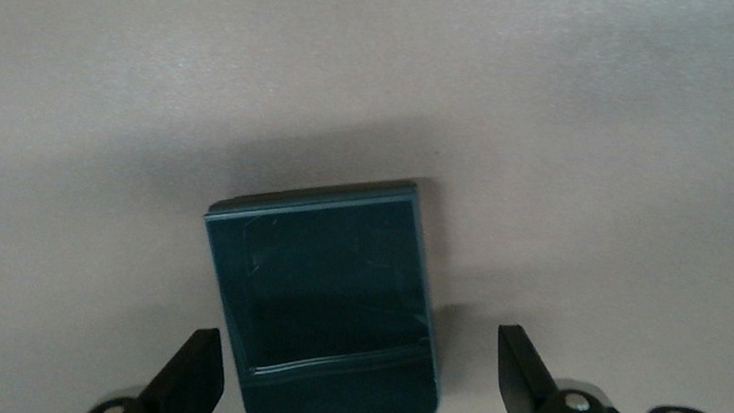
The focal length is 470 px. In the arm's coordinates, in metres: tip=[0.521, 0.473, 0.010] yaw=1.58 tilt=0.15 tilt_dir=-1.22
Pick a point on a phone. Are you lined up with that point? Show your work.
Phone: pixel (325, 298)
Where the gripper would land: (360, 335)
Error right in the picture ≈ -0.010 m
Error up in the picture ≈ 0.016 m
Picture right, in the arm's axes = (cos(yaw), sin(yaw)) = (cos(1.58), sin(1.58)) = (-0.009, 1.000)
Picture up, in the arm's axes = (-sin(yaw), cos(yaw)) = (-1.000, -0.009)
Move = error right × picture right + error up × picture up = -0.010 × (-0.009, 1.000) + 0.016 × (-1.000, -0.009) = (-0.016, -0.010) m
Goal = tip + move = (0.521, 0.473) + (-0.016, -0.010) = (0.505, 0.463) m
Distance to move = √((-0.016)² + (-0.010)²) = 0.019 m
Lined up (within 0.02 m)? 0.019 < 0.02, so yes
